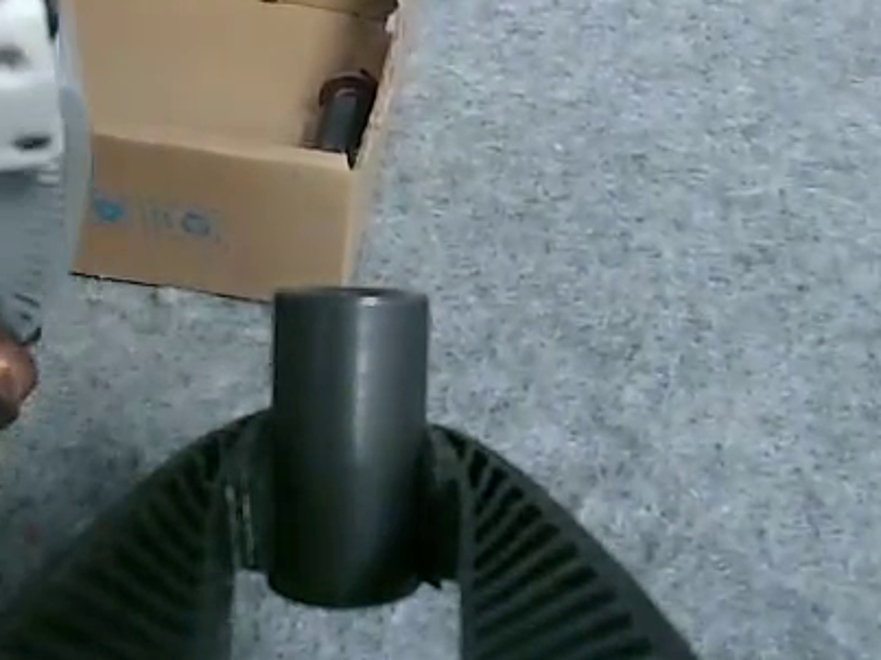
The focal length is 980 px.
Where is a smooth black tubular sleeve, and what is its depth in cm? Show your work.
Pixel: (346, 420)
Opposite edges: (346, 606), (350, 289)
Apparent size = √((350 - 346)² + (606 - 289)²) = 317 px
Physical size ≈ 3.7 cm
Distance = focal length · physical size / apparent size = 980 · 3.7 / 317 = 11.4 cm
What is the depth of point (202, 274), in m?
0.26
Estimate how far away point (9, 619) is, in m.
0.08
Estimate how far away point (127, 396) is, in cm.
23.8
